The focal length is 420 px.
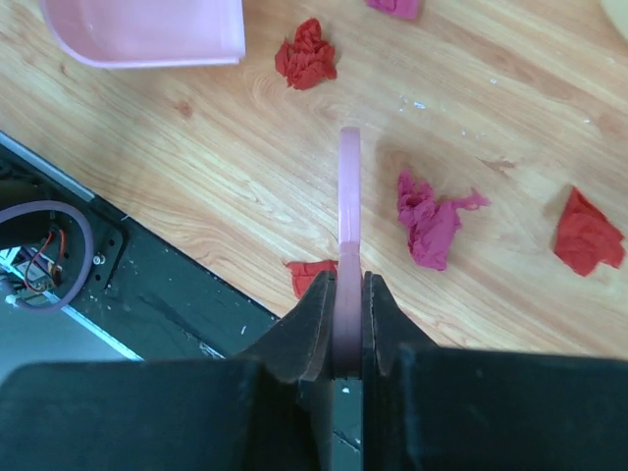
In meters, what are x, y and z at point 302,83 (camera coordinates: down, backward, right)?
(-0.115, -0.321, -0.008)

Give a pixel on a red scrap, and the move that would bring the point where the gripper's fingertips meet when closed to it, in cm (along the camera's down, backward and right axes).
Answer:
(306, 57), offset (-14.6, -15.6, -1.1)

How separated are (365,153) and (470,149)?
0.078 m

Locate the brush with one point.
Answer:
[349, 206]

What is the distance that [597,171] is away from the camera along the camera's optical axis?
274 mm

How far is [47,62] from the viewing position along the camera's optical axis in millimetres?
403

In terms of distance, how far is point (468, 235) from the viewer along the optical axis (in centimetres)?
31.0

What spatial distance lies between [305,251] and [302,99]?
12.3 centimetres

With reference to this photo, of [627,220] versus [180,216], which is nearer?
[627,220]

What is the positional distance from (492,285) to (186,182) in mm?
269

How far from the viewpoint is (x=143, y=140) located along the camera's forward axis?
38.5 cm

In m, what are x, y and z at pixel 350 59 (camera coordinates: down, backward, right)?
(-0.133, -0.314, 0.028)

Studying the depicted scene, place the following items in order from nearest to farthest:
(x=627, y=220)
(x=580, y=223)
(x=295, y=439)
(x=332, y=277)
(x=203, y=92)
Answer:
(x=295, y=439), (x=332, y=277), (x=580, y=223), (x=627, y=220), (x=203, y=92)

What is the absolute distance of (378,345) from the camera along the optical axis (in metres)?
0.083

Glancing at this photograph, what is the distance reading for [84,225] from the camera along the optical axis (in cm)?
40.5

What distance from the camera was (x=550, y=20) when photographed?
267 mm

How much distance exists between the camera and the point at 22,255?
17.26 inches

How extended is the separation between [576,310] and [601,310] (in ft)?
0.056

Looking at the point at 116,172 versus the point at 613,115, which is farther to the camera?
the point at 116,172

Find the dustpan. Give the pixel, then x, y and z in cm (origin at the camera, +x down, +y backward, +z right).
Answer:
(146, 34), at (-14.5, -31.1, -12.0)

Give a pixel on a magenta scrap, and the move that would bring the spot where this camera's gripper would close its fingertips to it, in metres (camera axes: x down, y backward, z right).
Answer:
[434,221], offset (-0.028, -0.159, 0.084)
